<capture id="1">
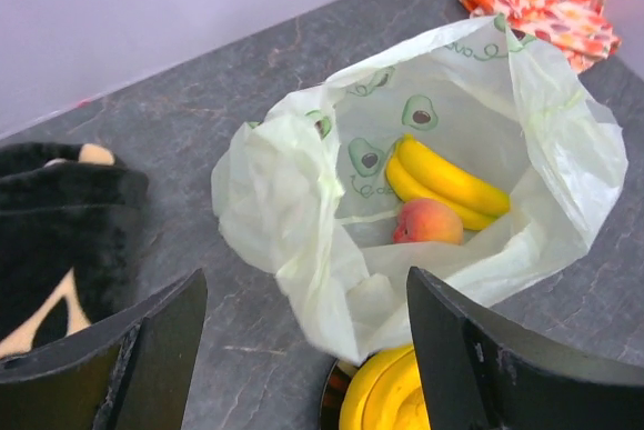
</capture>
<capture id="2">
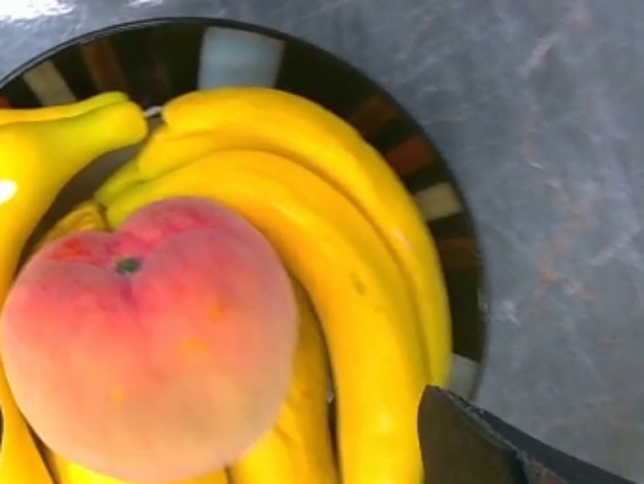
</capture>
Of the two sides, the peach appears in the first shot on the right.
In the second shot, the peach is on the left.
